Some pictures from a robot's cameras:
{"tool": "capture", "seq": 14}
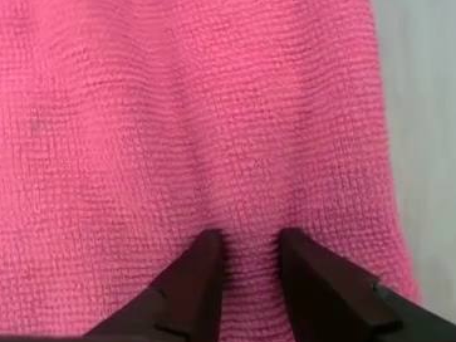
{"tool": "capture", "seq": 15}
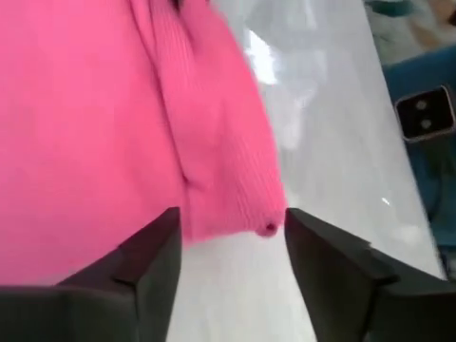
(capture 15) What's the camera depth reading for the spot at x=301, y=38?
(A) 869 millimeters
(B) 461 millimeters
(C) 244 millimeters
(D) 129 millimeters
C
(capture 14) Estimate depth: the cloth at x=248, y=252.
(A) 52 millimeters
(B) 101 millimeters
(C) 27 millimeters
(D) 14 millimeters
B
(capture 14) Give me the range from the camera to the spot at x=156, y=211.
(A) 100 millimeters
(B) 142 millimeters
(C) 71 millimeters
A
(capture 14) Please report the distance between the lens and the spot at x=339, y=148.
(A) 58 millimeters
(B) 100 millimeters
B
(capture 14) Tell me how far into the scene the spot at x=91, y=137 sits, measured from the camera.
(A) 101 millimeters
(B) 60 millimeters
A
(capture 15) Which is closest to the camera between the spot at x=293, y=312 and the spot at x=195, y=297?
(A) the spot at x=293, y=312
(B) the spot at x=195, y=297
B
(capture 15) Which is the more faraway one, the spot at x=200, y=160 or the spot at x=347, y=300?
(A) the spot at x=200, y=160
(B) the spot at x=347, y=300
A
